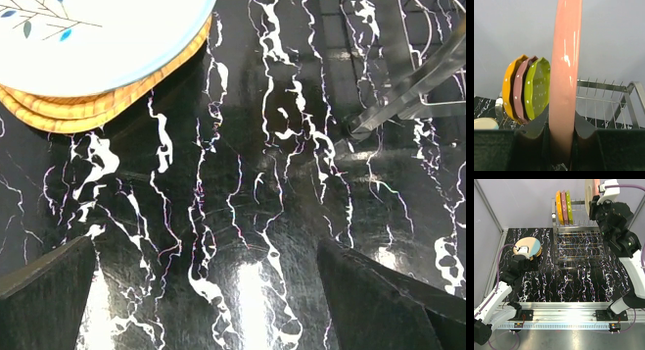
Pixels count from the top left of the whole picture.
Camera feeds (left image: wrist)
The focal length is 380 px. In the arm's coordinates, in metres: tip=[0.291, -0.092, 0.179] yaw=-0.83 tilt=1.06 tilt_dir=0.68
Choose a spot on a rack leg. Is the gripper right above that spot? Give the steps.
Rack leg: at (428, 69)
Where the gripper would land: (189, 263)
Error right in the image ~ 0.143 m
Error up in the image ~ 0.117 m
Image right, in the arm's axes = (cos(yaw), sin(yaw)) = (cos(-0.83), sin(-0.83)) = (0.675, -0.738)
Image up, in the arm's axes = (-sin(yaw), cos(yaw)) = (0.738, 0.675)
Move = error right * image right + error up * image up = 0.143 * (0.675, -0.738) + 0.117 * (0.738, 0.675) = (0.183, -0.027) m
Goal = tip + move = (0.291, -0.092) + (0.183, -0.027) = (0.474, -0.119) m
Length of the move = sqrt(0.183**2 + (-0.027)**2) = 0.185 m
Lined up (within 0.02 m)? 0.185 >= 0.02, so no
